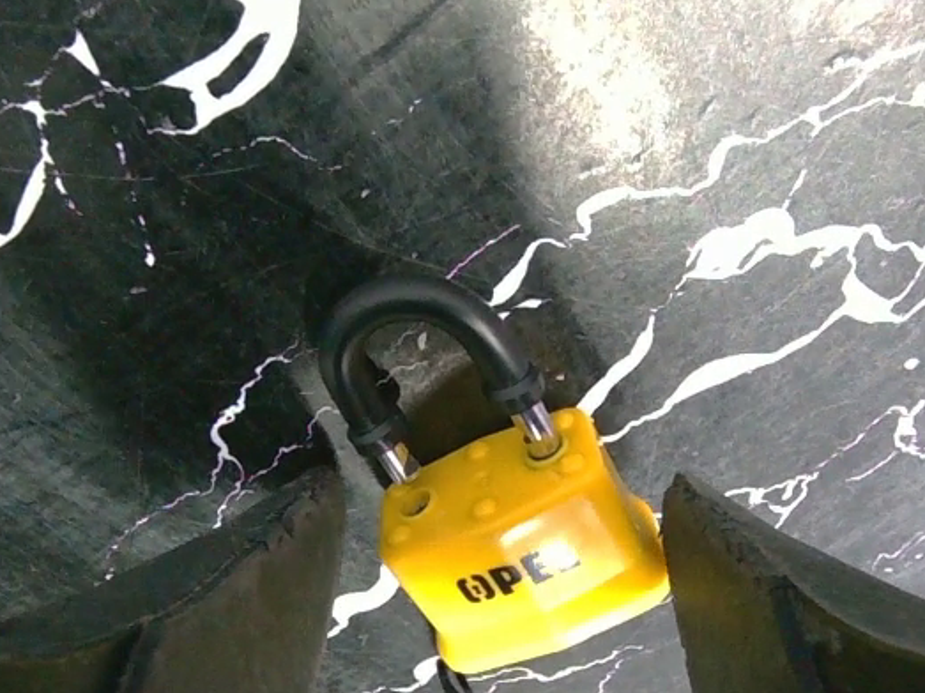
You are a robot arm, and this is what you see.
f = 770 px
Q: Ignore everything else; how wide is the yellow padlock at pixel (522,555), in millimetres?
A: Close to 40 mm.
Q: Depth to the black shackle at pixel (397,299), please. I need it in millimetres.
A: About 122 mm.
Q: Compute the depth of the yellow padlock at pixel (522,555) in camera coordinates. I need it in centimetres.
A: Approximately 13.3 cm.
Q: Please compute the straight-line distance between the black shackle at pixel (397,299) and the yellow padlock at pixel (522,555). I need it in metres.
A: I get 0.049 m.
